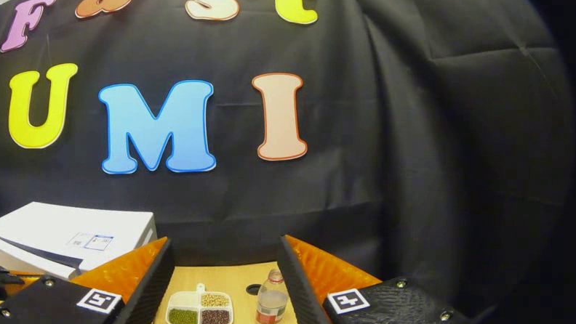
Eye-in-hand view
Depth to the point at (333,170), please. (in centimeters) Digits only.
73.7
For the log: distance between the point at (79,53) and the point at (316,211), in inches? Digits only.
37.3
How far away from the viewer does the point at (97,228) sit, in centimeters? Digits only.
35.5
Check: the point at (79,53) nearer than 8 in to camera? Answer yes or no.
no
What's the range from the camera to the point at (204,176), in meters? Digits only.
0.610
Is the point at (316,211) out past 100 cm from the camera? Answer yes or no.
no
